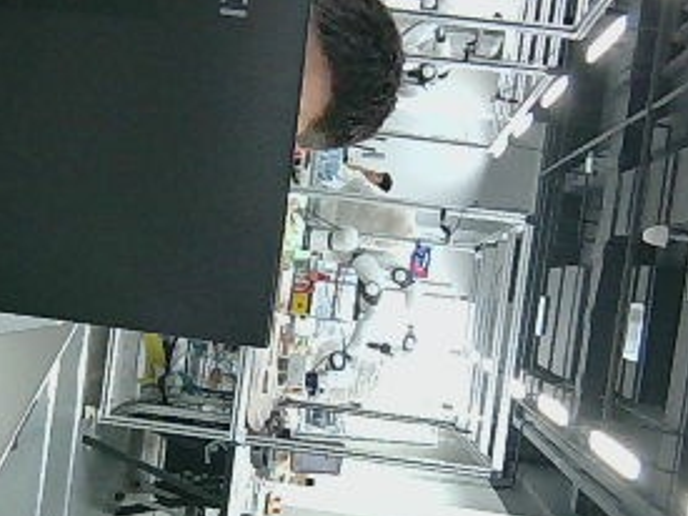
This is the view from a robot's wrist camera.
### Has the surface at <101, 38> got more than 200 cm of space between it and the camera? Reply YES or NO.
NO

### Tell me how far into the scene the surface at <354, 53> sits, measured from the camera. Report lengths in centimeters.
105 cm

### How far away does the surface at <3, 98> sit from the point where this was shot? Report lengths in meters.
0.78 m

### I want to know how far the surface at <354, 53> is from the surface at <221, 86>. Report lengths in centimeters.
31 cm

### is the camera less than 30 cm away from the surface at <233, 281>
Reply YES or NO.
NO

